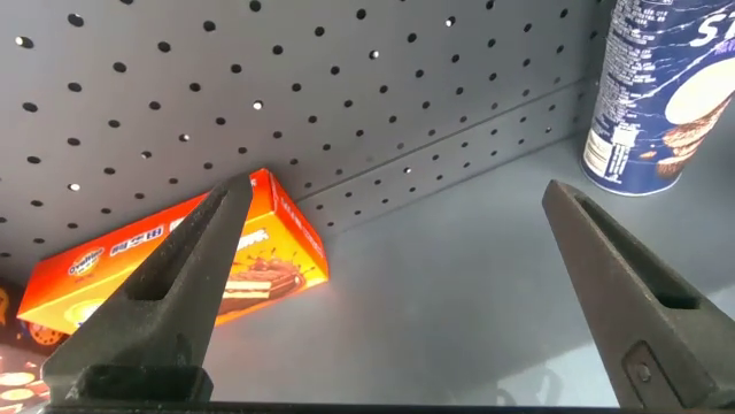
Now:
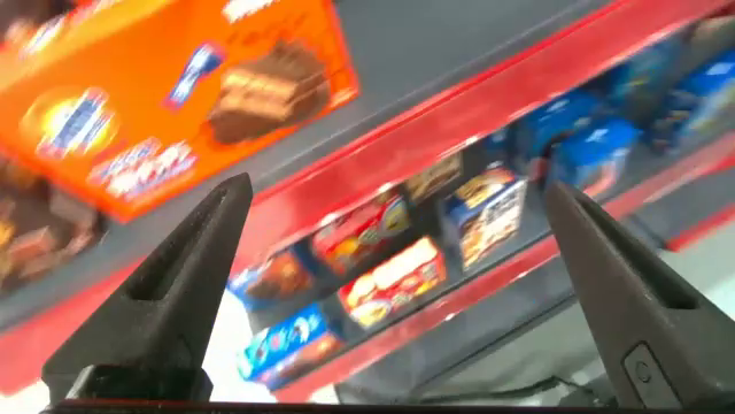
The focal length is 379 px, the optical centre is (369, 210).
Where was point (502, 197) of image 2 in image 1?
out of view
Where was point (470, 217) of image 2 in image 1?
out of view
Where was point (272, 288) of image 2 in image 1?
out of view
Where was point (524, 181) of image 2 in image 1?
out of view
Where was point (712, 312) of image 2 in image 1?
on the gripper
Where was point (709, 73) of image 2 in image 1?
out of view
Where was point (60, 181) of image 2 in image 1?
out of view
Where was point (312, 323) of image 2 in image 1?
out of view
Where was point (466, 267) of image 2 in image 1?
out of view
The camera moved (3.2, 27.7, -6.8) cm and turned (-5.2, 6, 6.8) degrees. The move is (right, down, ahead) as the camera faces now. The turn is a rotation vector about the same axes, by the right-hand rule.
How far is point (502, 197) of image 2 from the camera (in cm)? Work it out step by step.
Match in image 1: out of view, so can't triangulate
Depth ≈ 48.1 cm
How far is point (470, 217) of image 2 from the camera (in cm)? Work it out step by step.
Match in image 1: out of view, so can't triangulate
Depth ≈ 47.6 cm
